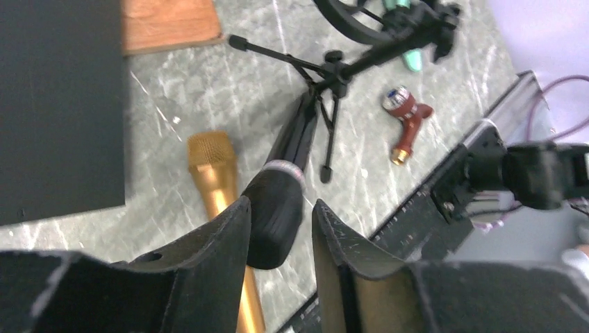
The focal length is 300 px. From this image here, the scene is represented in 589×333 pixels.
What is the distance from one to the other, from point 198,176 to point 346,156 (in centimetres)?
19.7

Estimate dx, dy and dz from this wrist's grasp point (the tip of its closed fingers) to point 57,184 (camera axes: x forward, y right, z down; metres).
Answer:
(0.031, -0.137, -0.008)

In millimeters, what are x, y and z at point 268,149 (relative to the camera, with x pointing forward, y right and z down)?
(347, -29, -22)

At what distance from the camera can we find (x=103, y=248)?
0.27 m

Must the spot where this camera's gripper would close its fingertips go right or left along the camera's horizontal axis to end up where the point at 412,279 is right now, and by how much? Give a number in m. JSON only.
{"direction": "right", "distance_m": 0.020}

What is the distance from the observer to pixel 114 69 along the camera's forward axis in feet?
0.81

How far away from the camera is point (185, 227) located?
30.3 centimetres

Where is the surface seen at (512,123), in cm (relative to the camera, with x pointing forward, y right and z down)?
(56.6, 41.8, -8.5)

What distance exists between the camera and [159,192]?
0.964ft

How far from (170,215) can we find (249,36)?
8.47 inches

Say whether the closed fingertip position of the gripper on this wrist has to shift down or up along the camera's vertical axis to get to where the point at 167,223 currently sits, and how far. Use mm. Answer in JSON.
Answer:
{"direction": "down", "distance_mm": 37}

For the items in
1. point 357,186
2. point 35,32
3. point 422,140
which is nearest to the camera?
point 35,32

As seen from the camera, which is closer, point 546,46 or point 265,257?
point 265,257

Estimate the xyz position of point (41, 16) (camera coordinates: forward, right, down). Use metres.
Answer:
(0.173, -0.147, -0.088)

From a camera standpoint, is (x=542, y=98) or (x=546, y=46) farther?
(x=542, y=98)

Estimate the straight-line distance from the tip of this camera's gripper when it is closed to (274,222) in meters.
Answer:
0.03

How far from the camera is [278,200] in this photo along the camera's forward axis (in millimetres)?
188

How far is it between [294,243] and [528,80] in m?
0.59

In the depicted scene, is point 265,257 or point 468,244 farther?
point 468,244

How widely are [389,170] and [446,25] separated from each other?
0.25 meters

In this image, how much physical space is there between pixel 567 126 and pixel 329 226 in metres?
0.75

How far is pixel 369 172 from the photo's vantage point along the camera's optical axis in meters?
0.41

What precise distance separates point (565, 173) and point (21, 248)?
57.6 cm

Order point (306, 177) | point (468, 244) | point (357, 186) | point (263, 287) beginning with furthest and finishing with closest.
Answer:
point (468, 244), point (357, 186), point (306, 177), point (263, 287)

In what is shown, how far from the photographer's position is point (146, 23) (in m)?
0.28

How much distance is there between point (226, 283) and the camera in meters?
0.10

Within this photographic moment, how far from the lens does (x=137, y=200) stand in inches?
11.22
